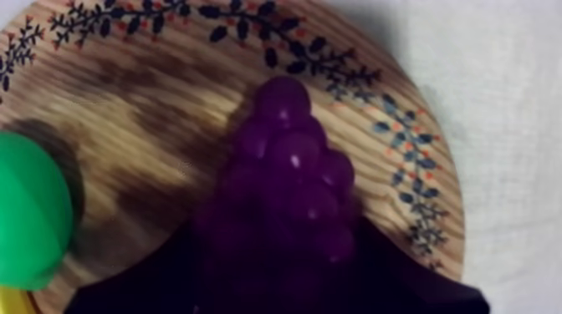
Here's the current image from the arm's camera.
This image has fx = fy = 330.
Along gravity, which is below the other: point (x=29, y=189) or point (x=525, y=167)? point (x=525, y=167)
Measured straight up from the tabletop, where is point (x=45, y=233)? 39 millimetres
